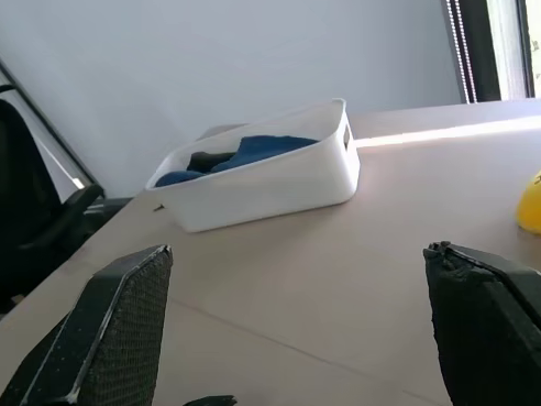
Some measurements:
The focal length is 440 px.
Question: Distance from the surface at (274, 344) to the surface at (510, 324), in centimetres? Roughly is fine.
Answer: approx. 34cm

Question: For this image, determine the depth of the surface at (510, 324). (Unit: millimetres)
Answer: approx. 66mm

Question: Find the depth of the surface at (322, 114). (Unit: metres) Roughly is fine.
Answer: approx. 0.54m

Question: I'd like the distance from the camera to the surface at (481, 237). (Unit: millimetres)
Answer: approx. 380mm

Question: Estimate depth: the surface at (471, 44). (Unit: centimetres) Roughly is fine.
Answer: approx. 78cm

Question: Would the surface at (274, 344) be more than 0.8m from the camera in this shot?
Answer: nope

